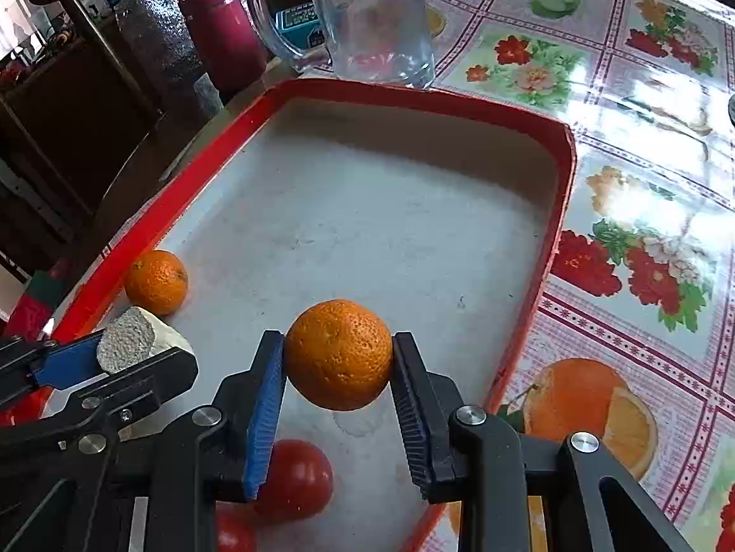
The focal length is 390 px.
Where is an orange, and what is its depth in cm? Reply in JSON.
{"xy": [337, 353], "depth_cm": 10.6}
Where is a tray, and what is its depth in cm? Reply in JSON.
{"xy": [421, 207], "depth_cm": 20.1}
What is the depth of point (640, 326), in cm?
13.1
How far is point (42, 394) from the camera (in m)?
0.170
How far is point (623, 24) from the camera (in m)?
0.236
